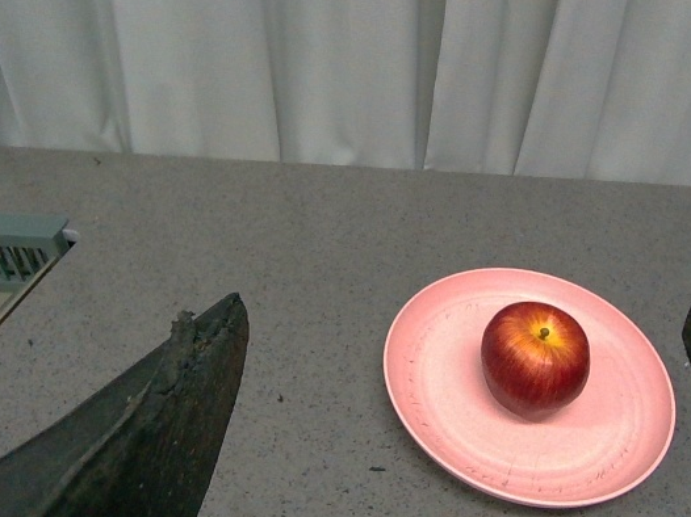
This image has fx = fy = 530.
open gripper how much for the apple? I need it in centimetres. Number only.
7.8
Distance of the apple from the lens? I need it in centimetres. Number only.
36.5
